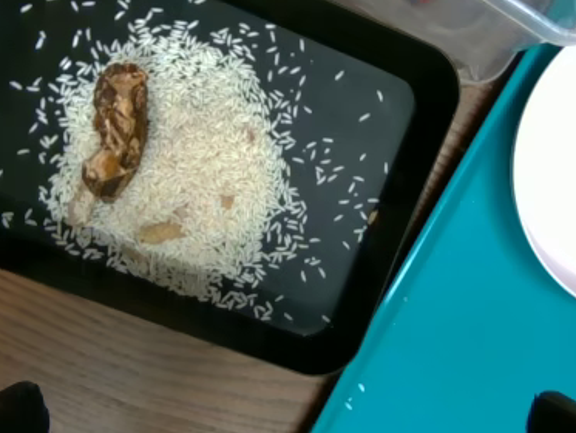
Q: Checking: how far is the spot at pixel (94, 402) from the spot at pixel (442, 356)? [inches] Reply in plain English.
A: The spot at pixel (94, 402) and the spot at pixel (442, 356) sit about 8.6 inches from each other.
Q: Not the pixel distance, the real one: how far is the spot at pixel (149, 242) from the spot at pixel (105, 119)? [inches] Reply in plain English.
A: The segment joining the spot at pixel (149, 242) and the spot at pixel (105, 119) has a length of 2.8 inches.
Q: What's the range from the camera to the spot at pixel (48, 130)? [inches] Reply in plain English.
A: The camera sees the spot at pixel (48, 130) at a depth of 11.2 inches.
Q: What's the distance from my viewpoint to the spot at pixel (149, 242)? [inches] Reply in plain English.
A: By my estimate, the spot at pixel (149, 242) is 11.5 inches from the camera.
